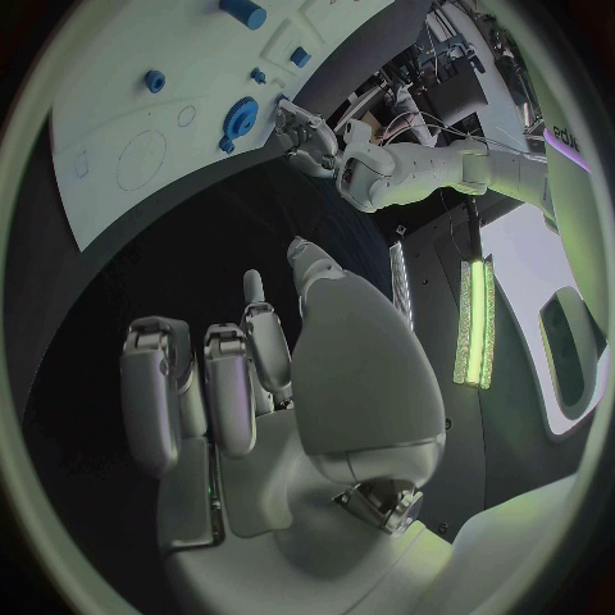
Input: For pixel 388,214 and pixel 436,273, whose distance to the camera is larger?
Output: pixel 388,214
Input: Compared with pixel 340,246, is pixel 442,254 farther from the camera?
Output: Yep.
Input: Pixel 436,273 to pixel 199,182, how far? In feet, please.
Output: 7.6
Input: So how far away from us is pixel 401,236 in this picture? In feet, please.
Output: 8.5
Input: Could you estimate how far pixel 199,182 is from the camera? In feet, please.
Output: 0.9
